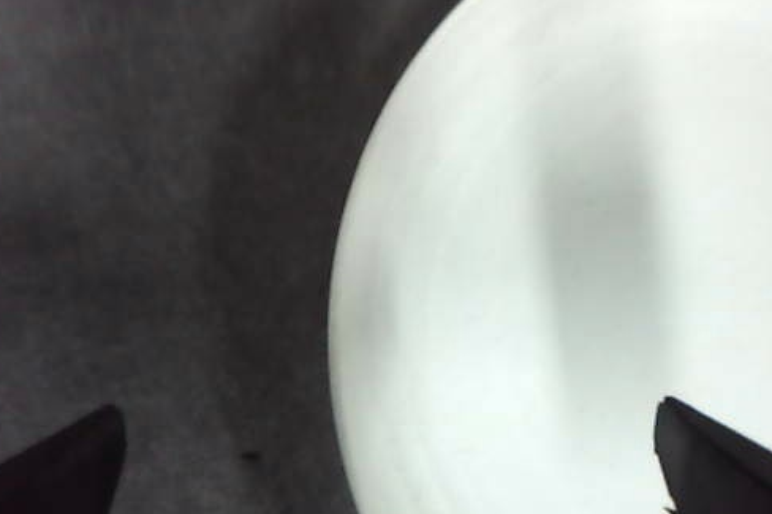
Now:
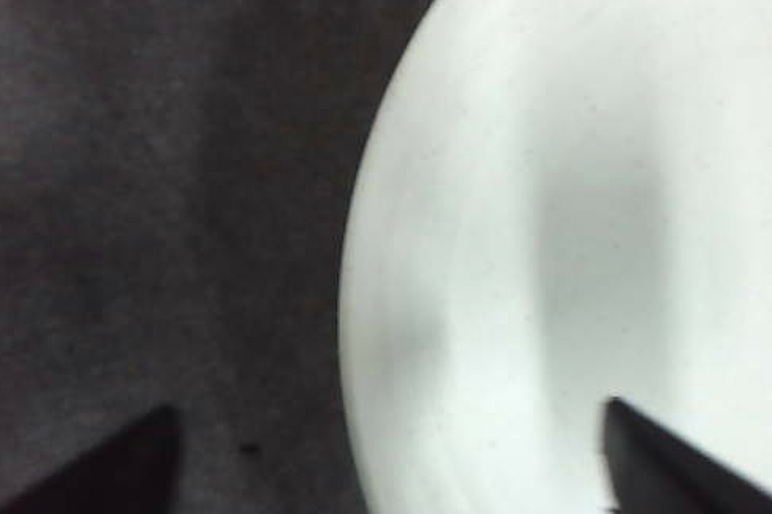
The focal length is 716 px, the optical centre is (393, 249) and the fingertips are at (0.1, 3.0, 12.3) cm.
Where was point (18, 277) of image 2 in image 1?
[45, 303]
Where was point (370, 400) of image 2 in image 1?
[356, 403]
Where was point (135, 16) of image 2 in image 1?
[153, 81]
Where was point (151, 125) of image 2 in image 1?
[166, 173]
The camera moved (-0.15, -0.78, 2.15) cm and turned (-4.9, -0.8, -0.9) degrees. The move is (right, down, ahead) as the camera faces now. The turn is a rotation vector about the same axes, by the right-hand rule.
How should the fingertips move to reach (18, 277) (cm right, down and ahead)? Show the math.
Same point in image 1: (45, 303)
Lens distortion: small
With the camera's turn undone = (45, 303) rotated by (4.9, 0.8, 0.9) degrees = (58, 236)
Parallax in y = 236 − 277 = -41 px
Pixels from centre = 236 − 249 = -13 px
Depth = (focal length × move down − pixels from centre × move ahead) / parallax = (716 × (-0.78) − (-13) × 2.15) / (-41) = (-558.48 − (-27.95)) / (-41) = -530.53 / (-41) = 12.9 cm
Right of the camera = (x − centre x) × depth / focal length = (18 − 393) × 12.9 / 716 = -6.8 cm
Down from the camera = (y − centre y) × depth / focal length = (277 − 249) × 12.9 / 716 = 0.5 cm
From the fingertips = (right, down, depth) − fingertips = (-6.8, 0.5, 12.9) − (0.1, 3.0, 12.3) = (-6.9, -2.5, 0.6) cm
Would the fingertips close on that exact spot? no
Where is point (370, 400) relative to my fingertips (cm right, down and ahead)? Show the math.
Same point in image 1: (356, 403)
Lens distortion: small
With the camera's turn undone = (356, 403) rotated by (4.9, 0.8, 0.9) degrees = (365, 339)
Parallax in y = 339 − 400 = -61 px
Pixels from centre = 339 − 249 = 90 px
Depth = (focal length × move down − pixels from centre × move ahead) / parallax = (716 × (-0.78) − 90 × 2.15) / (-61) = (-558.48 − 193.5) / (-61) = -751.98 / (-61) = 12.3 cm
Right of the camera = (x − centre x) × depth / focal length = (370 − 393) × 12.3 / 716 = -0.4 cm
Down from the camera = (y − centre y) × depth / focal length = (400 − 249) × 12.3 / 716 = 2.6 cm
From the fingertips = (right, down, depth) − fingertips = (-0.4, 2.6, 12.3) − (0.1, 3.0, 12.3) = (-0.5, -0.4, 0.0) cm
Would the fingertips close on that exact spot? yes
